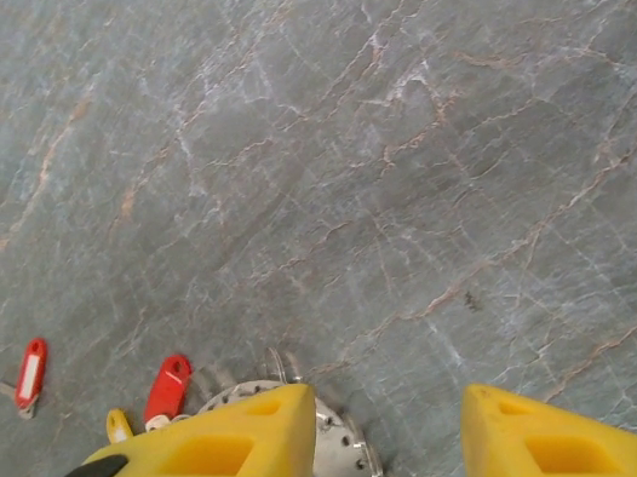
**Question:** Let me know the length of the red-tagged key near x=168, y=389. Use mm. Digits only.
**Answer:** 34

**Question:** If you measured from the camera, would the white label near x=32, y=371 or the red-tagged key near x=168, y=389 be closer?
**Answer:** red-tagged key

